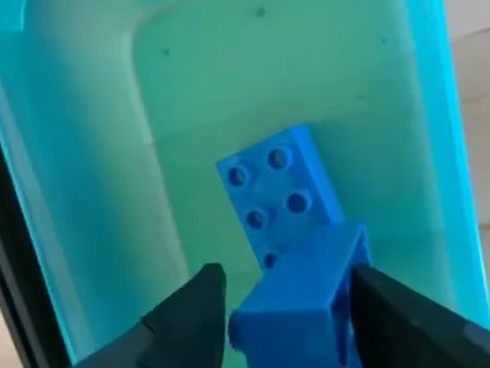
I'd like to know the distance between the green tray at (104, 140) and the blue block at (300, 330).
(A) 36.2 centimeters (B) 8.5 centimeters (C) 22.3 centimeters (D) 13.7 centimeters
D

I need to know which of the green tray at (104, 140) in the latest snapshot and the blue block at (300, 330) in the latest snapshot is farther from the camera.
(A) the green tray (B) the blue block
A

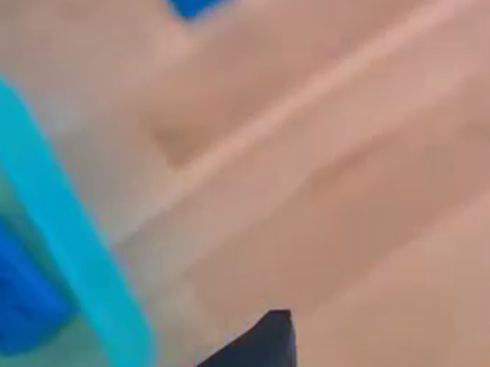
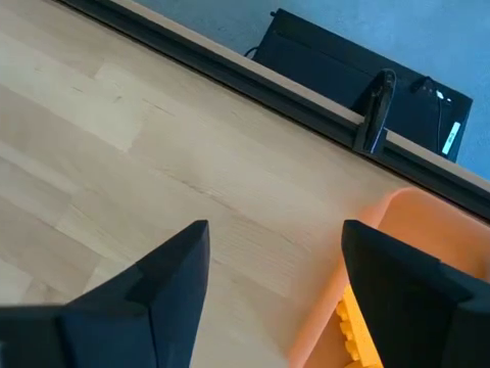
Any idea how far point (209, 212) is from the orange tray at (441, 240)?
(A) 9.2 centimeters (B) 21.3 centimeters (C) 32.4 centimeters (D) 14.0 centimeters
B

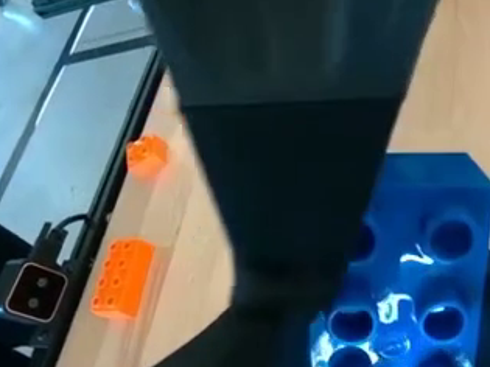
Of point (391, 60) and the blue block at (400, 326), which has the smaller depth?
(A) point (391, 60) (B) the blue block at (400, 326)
A

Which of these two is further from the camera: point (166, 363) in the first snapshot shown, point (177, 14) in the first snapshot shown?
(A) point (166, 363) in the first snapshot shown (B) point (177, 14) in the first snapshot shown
B

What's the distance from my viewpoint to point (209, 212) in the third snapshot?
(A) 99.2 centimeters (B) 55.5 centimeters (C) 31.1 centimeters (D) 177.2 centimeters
C

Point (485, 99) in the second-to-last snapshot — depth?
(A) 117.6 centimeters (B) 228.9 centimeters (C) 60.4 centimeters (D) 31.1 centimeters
A

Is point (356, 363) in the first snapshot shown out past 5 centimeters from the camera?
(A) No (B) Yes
B

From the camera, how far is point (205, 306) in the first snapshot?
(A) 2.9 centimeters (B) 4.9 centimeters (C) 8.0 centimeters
C

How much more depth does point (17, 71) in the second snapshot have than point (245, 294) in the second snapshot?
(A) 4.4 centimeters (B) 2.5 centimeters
A

